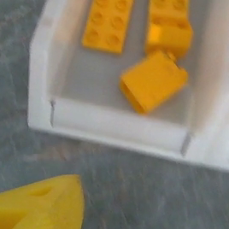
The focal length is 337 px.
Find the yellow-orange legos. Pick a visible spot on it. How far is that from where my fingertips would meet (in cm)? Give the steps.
Where the fingertips would meet: pixel (169, 190), depth ~ 9.4 cm
Yellow-orange legos: pixel (109, 14), depth ~ 27.1 cm
Forward = object depth - fingertip depth = 27.1 - 9.4 = 17.7 cm
Right of the fingertips ~ -4.6 cm
Down from the fingertips ~ -7.6 cm
Distance = sqrt(forward**2 + right**2 + down**2) = sqrt(17.7**2 + (-4.6)**2 + (-7.6)**2) = 19.8 cm
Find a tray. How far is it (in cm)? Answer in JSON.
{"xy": [152, 132], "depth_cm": 22.2}
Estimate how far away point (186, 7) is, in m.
0.27
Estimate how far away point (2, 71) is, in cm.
25.7
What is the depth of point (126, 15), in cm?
27.3
